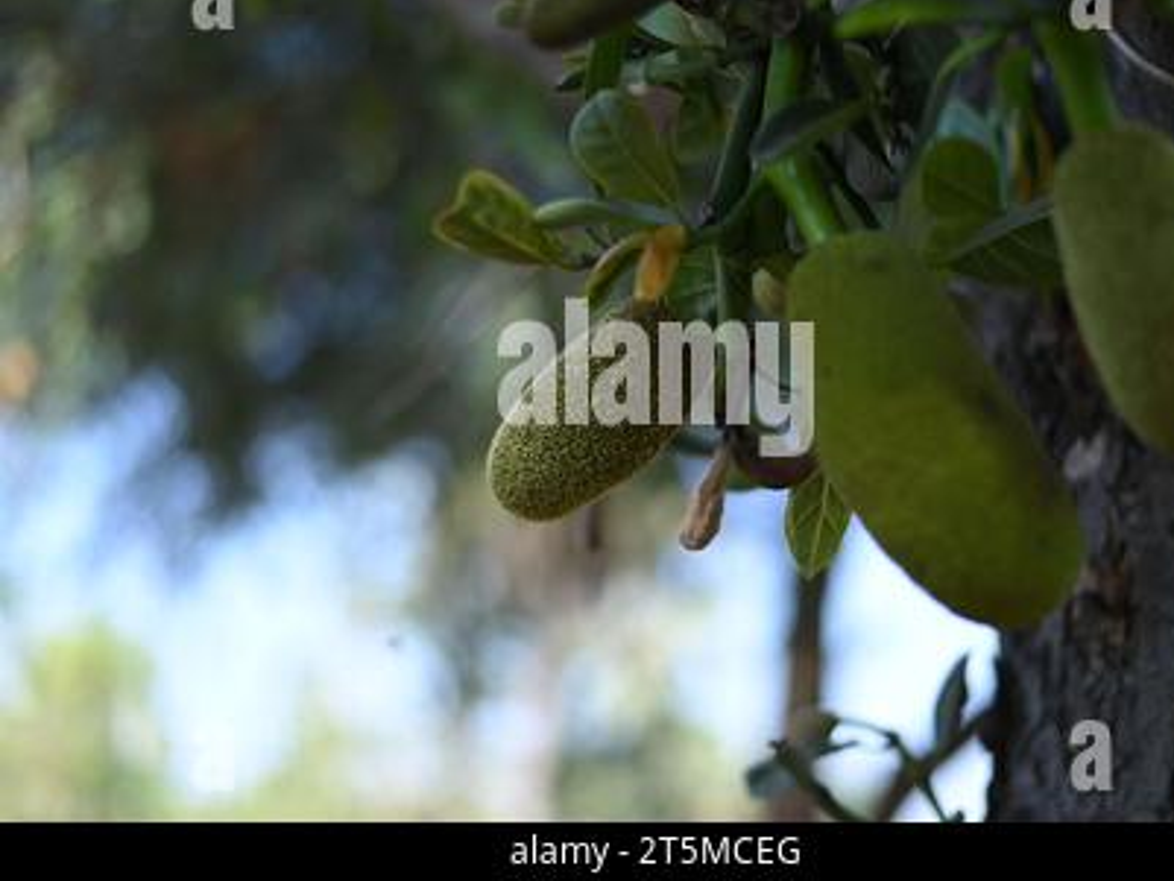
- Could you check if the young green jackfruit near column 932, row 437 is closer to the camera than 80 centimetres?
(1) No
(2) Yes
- (1) No
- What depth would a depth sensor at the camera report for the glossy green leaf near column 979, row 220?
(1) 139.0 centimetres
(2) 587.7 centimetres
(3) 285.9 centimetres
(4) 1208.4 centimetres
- (1) 139.0 centimetres
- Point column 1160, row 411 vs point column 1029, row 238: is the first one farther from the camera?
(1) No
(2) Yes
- (1) No
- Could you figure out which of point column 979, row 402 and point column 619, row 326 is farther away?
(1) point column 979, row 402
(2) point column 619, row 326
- (2) point column 619, row 326
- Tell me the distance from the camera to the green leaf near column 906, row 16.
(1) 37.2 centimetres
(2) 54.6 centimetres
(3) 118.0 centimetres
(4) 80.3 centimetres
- (3) 118.0 centimetres
